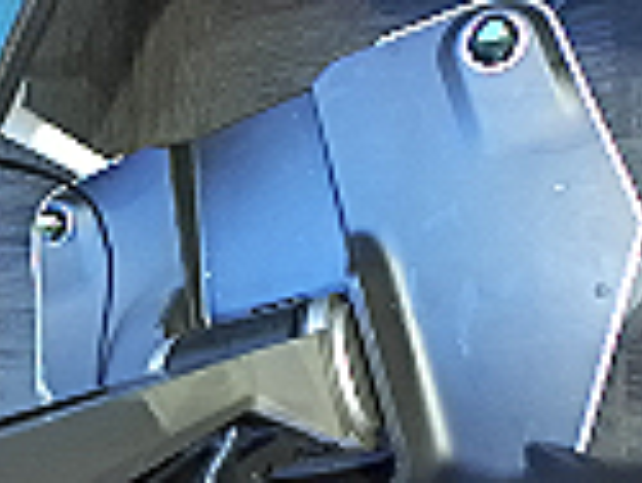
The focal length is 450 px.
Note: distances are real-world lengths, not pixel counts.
How far is pixel (x=377, y=208) away from pixel (x=521, y=264)? Tell me briefly.
Answer:
Estimated: 0.136 meters.
Which sits closer to the camera, pixel (x=125, y=115) or pixel (x=495, y=403), in this frame? Answer in a sentence.
Answer:
Pixel (x=495, y=403) sits closer.
Please tell me the depth of pixel (x=89, y=316) as seen from the camera. Answer in a sentence.
Answer:
Pixel (x=89, y=316) sits about 0.536 meters away.
Of pixel (x=413, y=105) and pixel (x=531, y=274), which lies nearer to the camera? Answer in a sentence.
Answer:
That would be pixel (x=531, y=274).
Tell me the distance from the viewpoint to pixel (x=521, y=264). Tell me briefly.
Answer:
Close to 0.385 meters.
Give me the direct distance from pixel (x=531, y=274) to pixel (x=125, y=115). Tell me briefly.
Answer:
Just about 0.812 meters.
What's the depth of pixel (x=377, y=208) in this frame? Tell me briefly.
Answer:
Close to 0.437 meters.
